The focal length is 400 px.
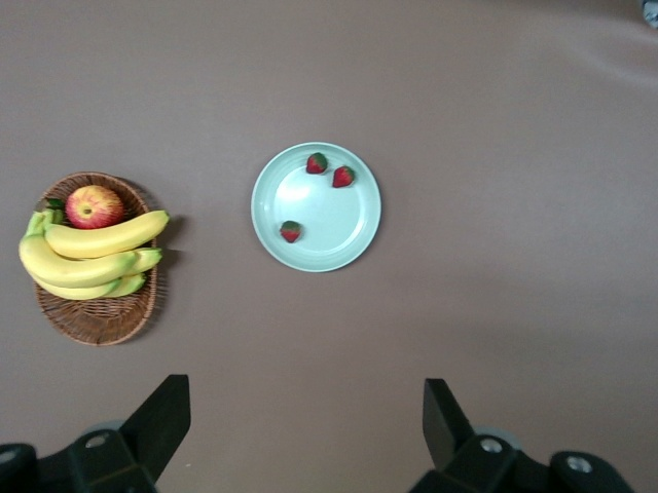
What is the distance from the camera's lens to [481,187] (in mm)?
619

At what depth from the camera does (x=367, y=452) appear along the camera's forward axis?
66.7 centimetres

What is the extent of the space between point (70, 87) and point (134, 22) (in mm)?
147

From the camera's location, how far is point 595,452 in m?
0.647

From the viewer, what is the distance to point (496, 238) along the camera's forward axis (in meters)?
0.625

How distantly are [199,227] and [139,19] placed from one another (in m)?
0.339

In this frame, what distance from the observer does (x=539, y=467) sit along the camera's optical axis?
0.103 meters

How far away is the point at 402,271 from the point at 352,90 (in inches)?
11.55

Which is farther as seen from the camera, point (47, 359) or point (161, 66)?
point (47, 359)

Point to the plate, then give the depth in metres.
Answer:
(355, 240), 0.623 metres

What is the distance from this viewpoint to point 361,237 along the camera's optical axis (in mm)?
619

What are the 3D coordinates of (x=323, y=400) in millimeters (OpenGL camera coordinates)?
(-15, -248, -662)

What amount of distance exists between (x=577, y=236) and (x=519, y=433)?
0.334m

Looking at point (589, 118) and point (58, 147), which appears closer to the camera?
point (589, 118)

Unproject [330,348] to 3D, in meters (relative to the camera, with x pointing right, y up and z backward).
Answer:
(-0.003, -0.160, -0.653)

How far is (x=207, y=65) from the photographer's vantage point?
62.2 centimetres

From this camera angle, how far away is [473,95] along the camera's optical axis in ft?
1.992

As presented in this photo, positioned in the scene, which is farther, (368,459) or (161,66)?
(368,459)
